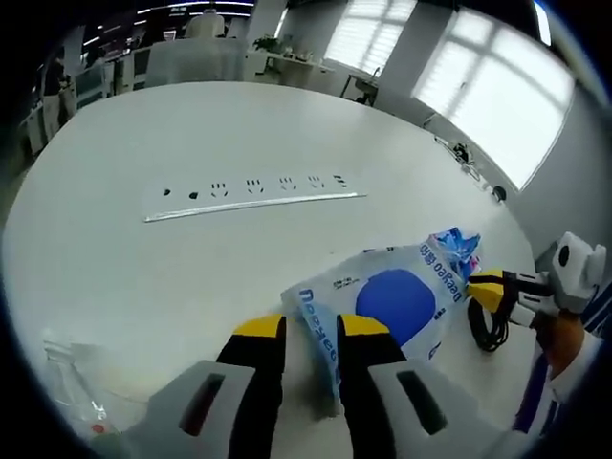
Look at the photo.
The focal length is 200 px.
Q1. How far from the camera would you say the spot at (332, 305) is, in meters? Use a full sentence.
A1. Relative to the camera, the spot at (332, 305) sits at a depth of 0.150 meters.

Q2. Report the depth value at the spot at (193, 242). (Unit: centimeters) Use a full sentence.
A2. The spot at (193, 242) sits 15.9 centimeters from the camera.

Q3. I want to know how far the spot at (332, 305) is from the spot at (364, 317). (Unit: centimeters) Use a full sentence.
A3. A straight line from the spot at (332, 305) to the spot at (364, 317) would be 5.2 centimeters long.

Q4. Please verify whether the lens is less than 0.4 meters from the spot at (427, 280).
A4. Yep.

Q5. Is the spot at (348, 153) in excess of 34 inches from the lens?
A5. Nope.

